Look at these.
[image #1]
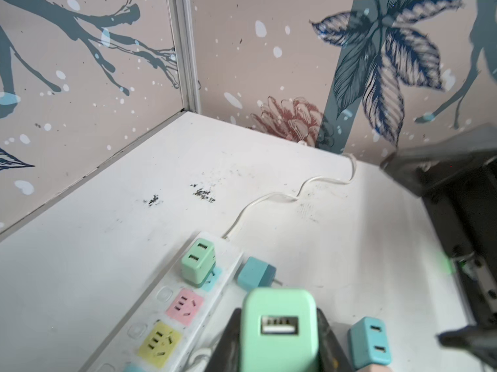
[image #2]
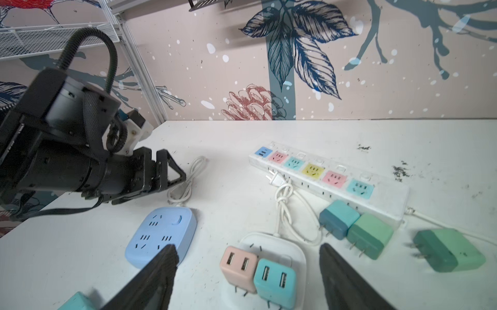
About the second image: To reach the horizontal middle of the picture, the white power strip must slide left.
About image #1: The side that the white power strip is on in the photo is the left.
